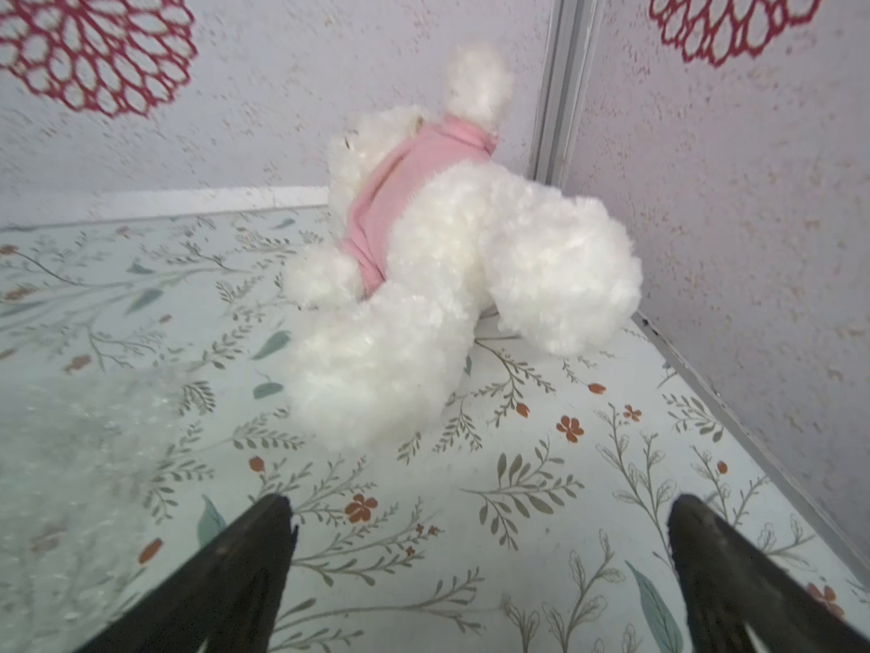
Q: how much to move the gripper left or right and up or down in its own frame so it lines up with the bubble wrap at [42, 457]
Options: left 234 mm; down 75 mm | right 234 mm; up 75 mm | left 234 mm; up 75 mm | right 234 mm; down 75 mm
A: left 234 mm; down 75 mm
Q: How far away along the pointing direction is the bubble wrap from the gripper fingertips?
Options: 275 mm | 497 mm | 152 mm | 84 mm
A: 84 mm
